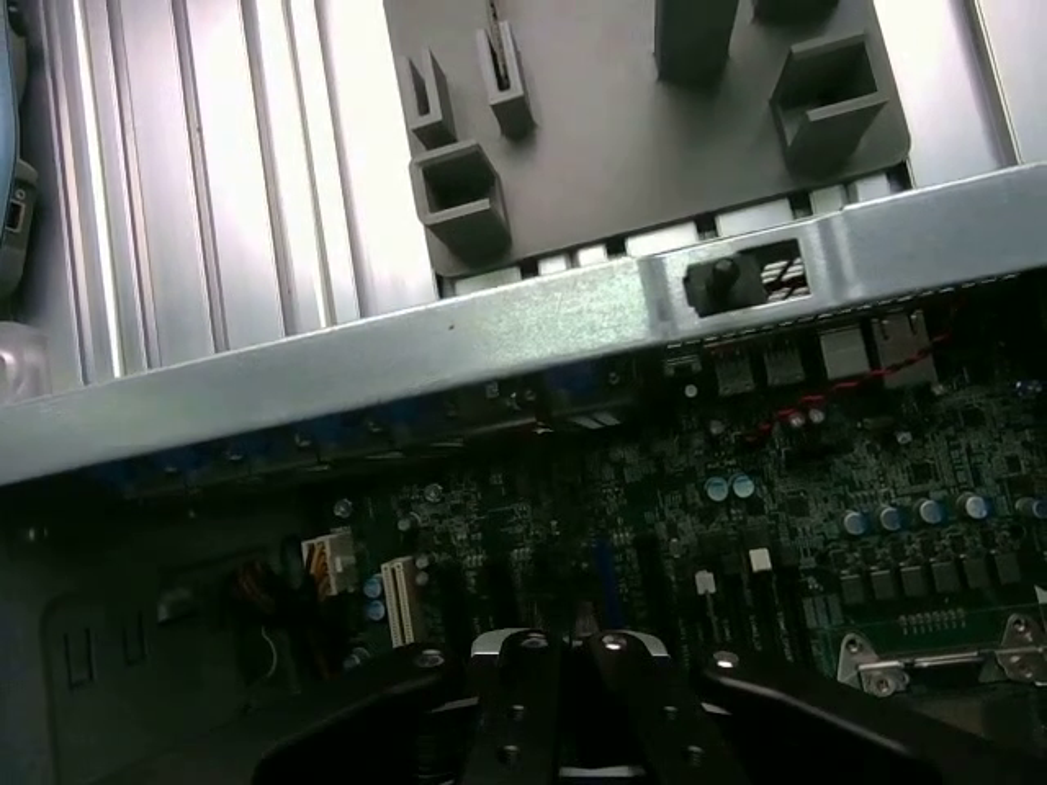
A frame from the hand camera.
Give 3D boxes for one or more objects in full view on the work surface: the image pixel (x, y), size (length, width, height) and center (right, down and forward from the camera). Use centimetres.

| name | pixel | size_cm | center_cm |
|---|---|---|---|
| gray plastic holder | [826, 95] | [3.7, 3.2, 4.2] | [11.9, -11.3, 25.7] |
| gray plastic holder | [499, 59] | [3.9, 1.7, 2.7] | [-0.8, -14.0, 29.2] |
| gray plastic holder | [457, 188] | [3.7, 3.2, 4.2] | [-2.5, -8.1, 28.2] |

